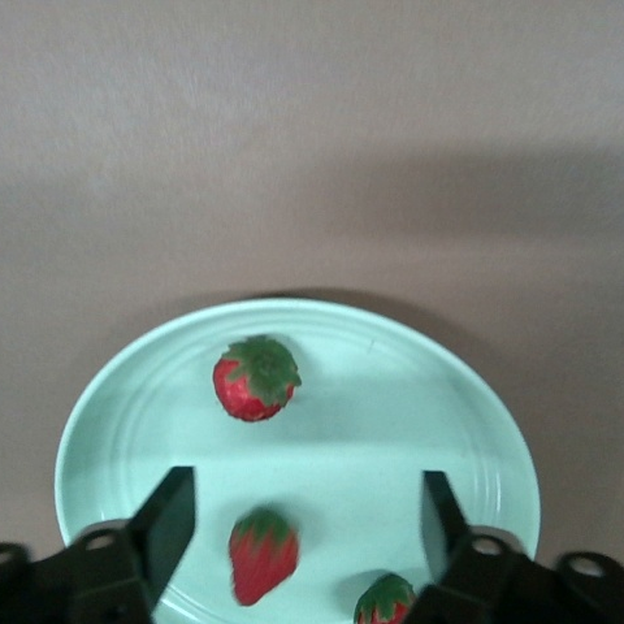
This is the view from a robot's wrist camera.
Determine whether the gripper is lined up with the bumpy red strawberry @ (389,598) to a tolerance of 5 cm.
no
The mint-green plate @ (389,408) is the target. How far do I shift sideways and vertically to align, in centimeters?
right: 3.1 cm, then up: 2.0 cm
How far is it, along the gripper's heading, from the fingertips to the bumpy red strawberry @ (389,598), in centimeters?
around 5.7 cm
